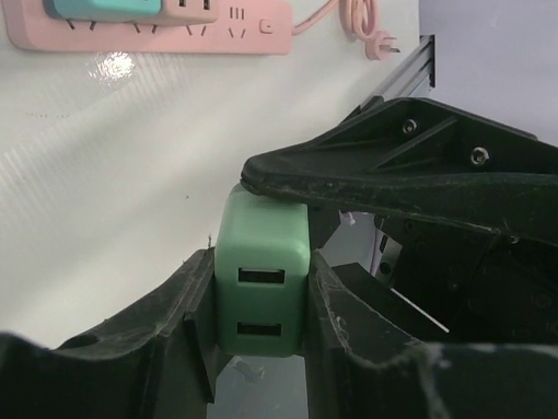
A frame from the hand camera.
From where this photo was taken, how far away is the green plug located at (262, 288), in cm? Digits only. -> 10.3
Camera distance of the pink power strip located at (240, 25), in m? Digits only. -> 0.327
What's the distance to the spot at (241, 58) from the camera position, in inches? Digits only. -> 14.7
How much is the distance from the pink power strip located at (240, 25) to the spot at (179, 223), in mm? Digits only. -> 165
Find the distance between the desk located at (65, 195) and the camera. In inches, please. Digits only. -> 10.8
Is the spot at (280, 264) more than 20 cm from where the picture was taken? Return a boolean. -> False
